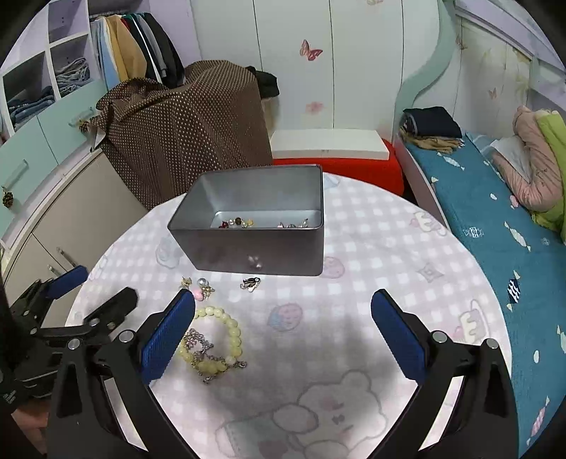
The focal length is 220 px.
1. distance the surface at x=267, y=349 and the surface at x=148, y=202
(in millimeters) Number only.
904
2. Which one's further back, the surface at x=227, y=286 or the surface at x=149, y=216?
surface at x=149, y=216
3. For the log: distance between the surface at x=149, y=216 and the surface at x=459, y=199, in millimeters? Number only.
956
4. Which is closer to the camera if you compare the surface at x=435, y=156 and the surface at x=459, y=199?
surface at x=459, y=199
5. Guess how far the surface at x=365, y=54 is from the lens. (in millimeters) Number only.
823
6. Find how much deeper the surface at x=148, y=202 is than the surface at x=267, y=349 in this image. (in millimeters) Number only.
660
